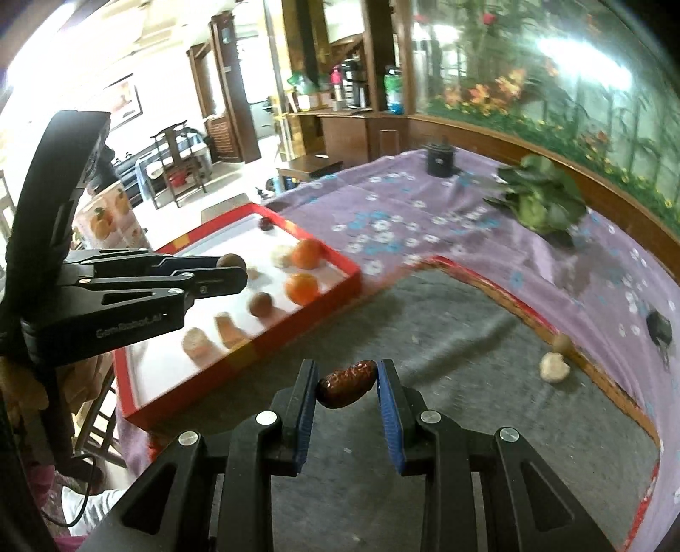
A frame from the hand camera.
**What is the Euclidean distance between the surface at <219, 233> and the surface at <398, 116>? Reply in plain English.**
That's roughly 1.328 meters.

**Based on this photo, what's the distance between the surface at <276, 515> and the surface at <545, 247>? Reply in plain English.**
roughly 0.410 meters

**If I drew a straight line from the surface at <466, 441> to the surface at <553, 293>, how long would it be? Reply in plain English.**
roughly 0.249 meters

**How far does the camera sit from the surface at <276, 515>? Reply in plain English.**
Looks like 0.131 meters.

**What's the depth of the surface at <545, 247> in this frame? Reply in plain English.**
About 0.269 meters from the camera.

**Need depth of the surface at <219, 233> from the camera. Reply in plain English.**
Somewhere near 0.373 meters.

**quick q: the surface at <398, 116> farther from cam than the surface at <466, 441>?**
yes

